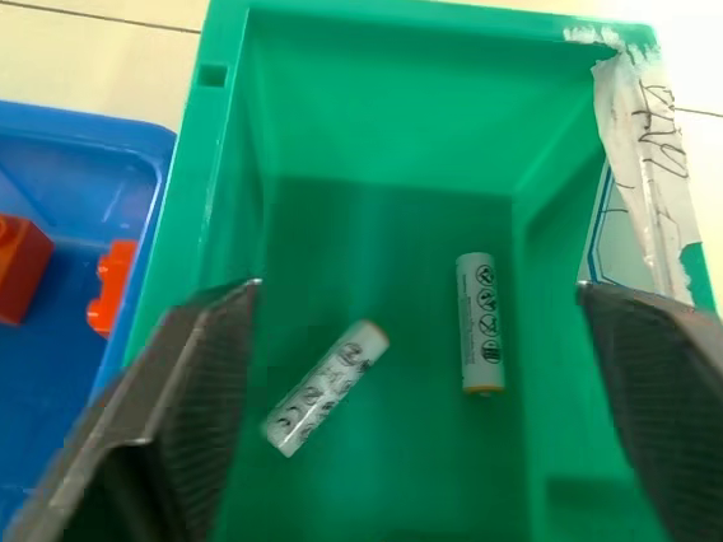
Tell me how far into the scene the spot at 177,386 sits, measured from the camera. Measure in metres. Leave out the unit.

0.061

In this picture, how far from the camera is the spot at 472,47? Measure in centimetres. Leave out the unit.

14.4

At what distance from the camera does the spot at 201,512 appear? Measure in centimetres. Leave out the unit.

6.6

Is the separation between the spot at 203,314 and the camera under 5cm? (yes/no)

no

